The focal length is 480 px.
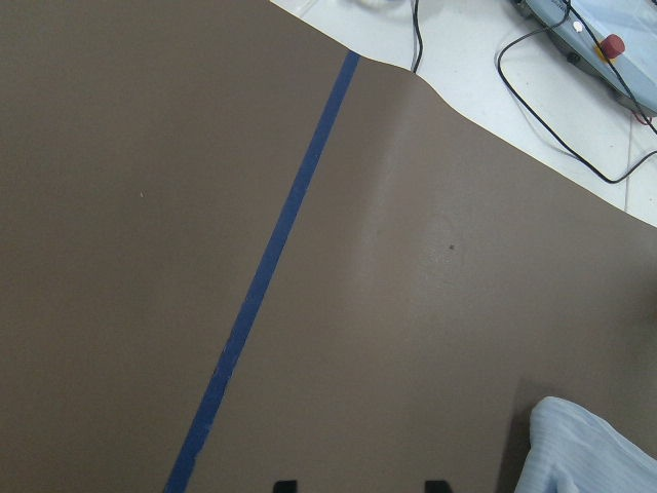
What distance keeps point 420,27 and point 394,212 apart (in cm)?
32.2

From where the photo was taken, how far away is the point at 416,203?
0.350 metres

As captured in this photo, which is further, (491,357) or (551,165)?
(551,165)

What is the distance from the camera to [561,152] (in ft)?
1.914

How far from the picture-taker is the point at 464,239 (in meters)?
0.357

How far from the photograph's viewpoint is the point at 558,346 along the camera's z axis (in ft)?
1.190

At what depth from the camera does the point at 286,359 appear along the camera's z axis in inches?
11.10

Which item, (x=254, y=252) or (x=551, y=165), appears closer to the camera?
(x=254, y=252)

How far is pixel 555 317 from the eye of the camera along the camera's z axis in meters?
0.369

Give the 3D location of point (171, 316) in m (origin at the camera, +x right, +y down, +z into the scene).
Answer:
(-0.087, 0.037, 0.265)

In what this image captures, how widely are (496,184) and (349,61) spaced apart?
151mm

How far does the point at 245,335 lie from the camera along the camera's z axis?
27.7 centimetres

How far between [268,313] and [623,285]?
1.026ft

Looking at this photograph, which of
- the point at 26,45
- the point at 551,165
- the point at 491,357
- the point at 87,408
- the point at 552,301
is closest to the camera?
the point at 87,408

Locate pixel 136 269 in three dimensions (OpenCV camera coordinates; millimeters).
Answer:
(-107, 11, 265)

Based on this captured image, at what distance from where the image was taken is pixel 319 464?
0.272 m

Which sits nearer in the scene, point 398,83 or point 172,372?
point 172,372

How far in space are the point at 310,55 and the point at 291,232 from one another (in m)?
0.140

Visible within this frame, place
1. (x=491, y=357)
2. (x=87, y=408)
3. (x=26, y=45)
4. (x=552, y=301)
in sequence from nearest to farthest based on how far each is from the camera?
1. (x=87, y=408)
2. (x=26, y=45)
3. (x=491, y=357)
4. (x=552, y=301)

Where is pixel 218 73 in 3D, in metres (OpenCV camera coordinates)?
(-0.074, -0.117, 0.319)

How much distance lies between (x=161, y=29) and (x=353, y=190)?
0.540 ft

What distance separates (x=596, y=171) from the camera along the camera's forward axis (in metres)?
0.597

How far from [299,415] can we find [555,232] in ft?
0.856
